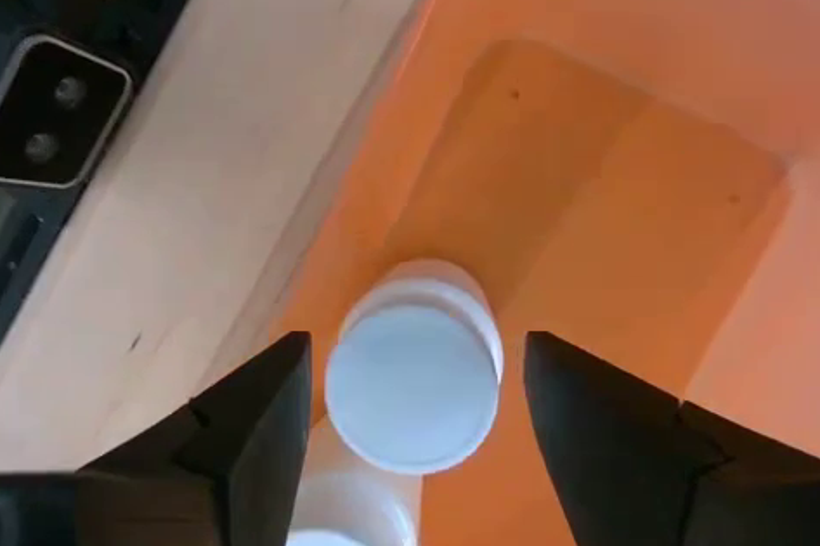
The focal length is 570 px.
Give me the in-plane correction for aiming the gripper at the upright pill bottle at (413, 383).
0.003 meters left, then 0.003 meters down
